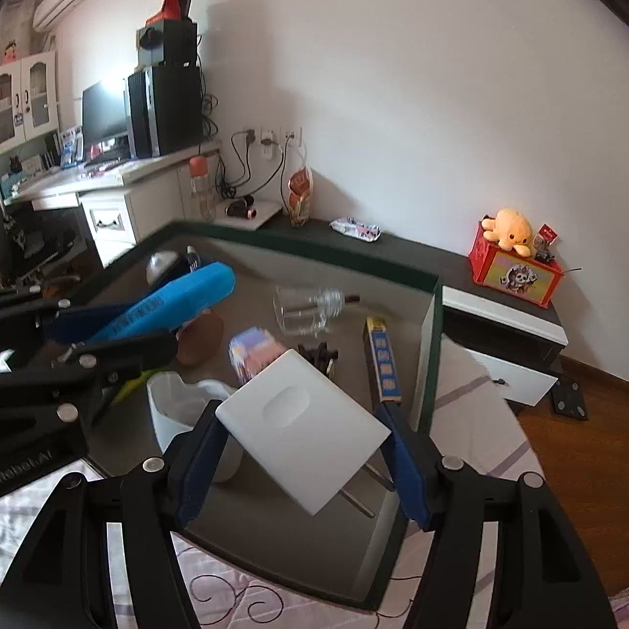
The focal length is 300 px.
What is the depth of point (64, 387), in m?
0.08
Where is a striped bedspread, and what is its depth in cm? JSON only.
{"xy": [466, 402], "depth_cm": 19.6}
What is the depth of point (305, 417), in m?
0.10
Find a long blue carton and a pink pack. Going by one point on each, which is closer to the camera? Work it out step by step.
Long blue carton: at (381, 358), depth ≈ 20.3 cm
Pink pack: at (255, 353), depth ≈ 16.3 cm
Comparison: 16.3 < 20.3
Closer: pink pack
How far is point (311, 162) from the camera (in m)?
1.03
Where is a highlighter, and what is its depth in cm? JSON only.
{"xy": [171, 305], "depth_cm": 13.0}
